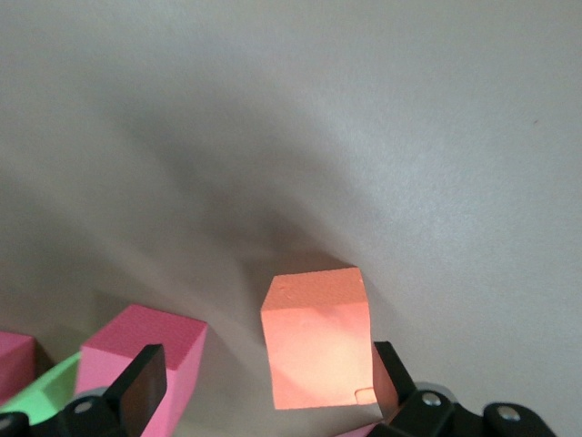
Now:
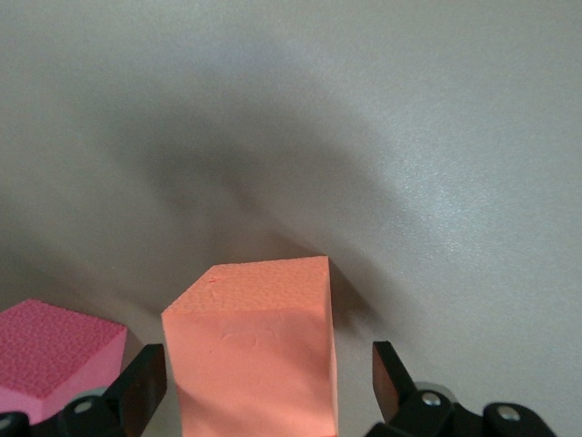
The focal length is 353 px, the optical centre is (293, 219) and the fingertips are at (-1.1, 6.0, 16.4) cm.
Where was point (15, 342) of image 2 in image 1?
[140, 335]
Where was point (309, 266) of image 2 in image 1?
[348, 275]
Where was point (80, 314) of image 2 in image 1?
[172, 314]
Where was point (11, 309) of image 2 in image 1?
[124, 311]
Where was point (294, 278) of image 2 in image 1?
[340, 284]
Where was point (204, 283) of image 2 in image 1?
[276, 289]
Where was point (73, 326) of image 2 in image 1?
[171, 323]
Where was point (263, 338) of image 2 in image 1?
[330, 325]
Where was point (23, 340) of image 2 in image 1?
[143, 333]
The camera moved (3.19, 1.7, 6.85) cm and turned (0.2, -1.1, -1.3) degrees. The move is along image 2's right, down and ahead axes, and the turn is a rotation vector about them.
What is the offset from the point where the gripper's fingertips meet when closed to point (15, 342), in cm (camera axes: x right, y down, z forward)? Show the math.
In image 1: (140, 335)
Lens distortion: small
Corrected for the turn = (140, 335) rotated by (-0.2, 1.1, 1.3) degrees = (145, 332)
Shift in x = 145 − 15 = 130 px
Pixels from centre = 145 − 293 = -148 px
Depth = (focal length × move right − pixels from centre × move ahead) ÷ shift = (353 × 3.19 − (-148) × 6.85) ÷ 130 = (1126.07 − (-1013.8)) ÷ 130 = 2139.87 ÷ 130 = 16.5 cm
Right of the camera = (x − centre x) × depth ÷ focal length = (15 − 293) × 16.5 ÷ 353 = -13.0 cm
Down from the camera = (y − centre y) × depth ÷ focal length = (342 − 219) × 16.5 ÷ 353 = 5.7 cm
From the fingertips = (right, down, depth) − fingertips = (-13.0, 5.7, 16.5) − (-1.1, 6.0, 16.4) = (-11.9, -0.3, 0.1) cm
Between the fingers? no
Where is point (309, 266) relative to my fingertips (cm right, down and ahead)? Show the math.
In image 1: (348, 275)
Lens distortion: small
Corrected for the turn = (348, 275) rotated by (-0.2, 1.1, 1.3) degrees = (354, 278)
Shift in x = 354 − 309 = 45 px
Pixels from centre = 354 − 293 = 61 px
Depth = (focal length × move right − pixels from centre × move ahead) ÷ shift = (353 × 3.19 − 61 × 6.85) ÷ 45 = (1126.07 − 417.85) ÷ 45 = 708.22 ÷ 45 = 15.7 cm
Right of the camera = (x − centre x) × depth ÷ focal length = (309 − 293) × 15.7 ÷ 353 = 0.7 cm
Down from the camera = (y − centre y) × depth ÷ focal length = (266 − 219) × 15.7 ÷ 353 = 2.1 cm
From the fingertips = (right, down, depth) − fingertips = (0.7, 2.1, 15.7) − (-1.1, 6.0, 16.4) = (1.8, -3.9, -0.7) cm
Between the fingers? no
